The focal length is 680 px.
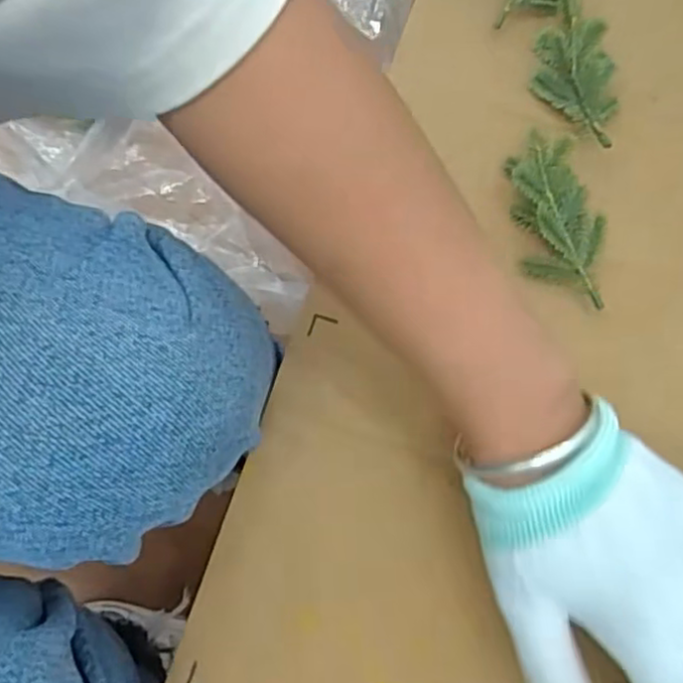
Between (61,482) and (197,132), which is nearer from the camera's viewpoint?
(61,482)

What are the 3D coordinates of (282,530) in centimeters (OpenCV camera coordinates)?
(-2.8, 9.1, 32.6)

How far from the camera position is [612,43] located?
36.9 centimetres

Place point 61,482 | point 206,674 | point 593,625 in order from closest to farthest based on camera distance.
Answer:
1. point 61,482
2. point 593,625
3. point 206,674

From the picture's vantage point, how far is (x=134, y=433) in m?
0.20

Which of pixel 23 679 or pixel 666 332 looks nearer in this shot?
pixel 23 679

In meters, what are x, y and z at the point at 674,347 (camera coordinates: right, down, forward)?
(0.171, 0.003, 0.348)

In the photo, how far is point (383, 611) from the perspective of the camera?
12.67 inches

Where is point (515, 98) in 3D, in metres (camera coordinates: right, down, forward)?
(0.096, -0.134, 0.374)

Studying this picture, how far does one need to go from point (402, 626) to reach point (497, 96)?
0.929 ft

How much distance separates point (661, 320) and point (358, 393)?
0.16m

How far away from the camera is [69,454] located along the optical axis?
19.2cm

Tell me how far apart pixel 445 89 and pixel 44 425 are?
0.995ft

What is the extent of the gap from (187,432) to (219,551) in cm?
13.0

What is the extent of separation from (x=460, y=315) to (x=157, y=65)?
141 mm

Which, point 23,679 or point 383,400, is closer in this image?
point 23,679

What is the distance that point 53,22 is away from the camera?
0.21 m

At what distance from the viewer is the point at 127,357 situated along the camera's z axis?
200 millimetres

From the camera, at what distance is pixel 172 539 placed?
0.69 meters

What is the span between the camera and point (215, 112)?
23.6cm

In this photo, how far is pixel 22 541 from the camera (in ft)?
0.66

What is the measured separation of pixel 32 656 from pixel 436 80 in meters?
0.34

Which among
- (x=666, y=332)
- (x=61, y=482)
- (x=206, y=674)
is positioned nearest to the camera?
(x=61, y=482)
